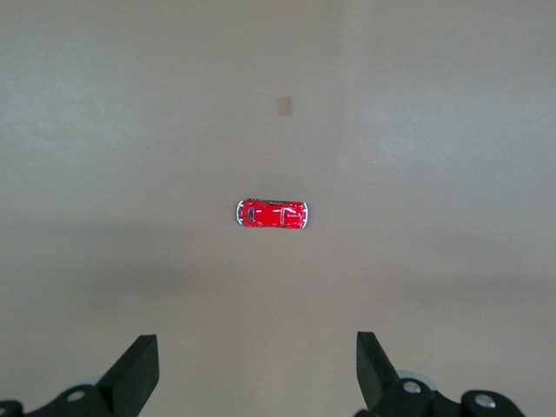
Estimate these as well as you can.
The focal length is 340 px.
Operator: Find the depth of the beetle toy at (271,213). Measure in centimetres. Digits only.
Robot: 54.9
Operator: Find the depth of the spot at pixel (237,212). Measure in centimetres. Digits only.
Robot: 56.8
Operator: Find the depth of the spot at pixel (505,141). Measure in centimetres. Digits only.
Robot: 58.0
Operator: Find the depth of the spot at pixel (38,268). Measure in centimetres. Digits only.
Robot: 57.0
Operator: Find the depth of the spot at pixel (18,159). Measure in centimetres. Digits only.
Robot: 54.6
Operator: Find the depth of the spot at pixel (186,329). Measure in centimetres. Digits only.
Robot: 59.7
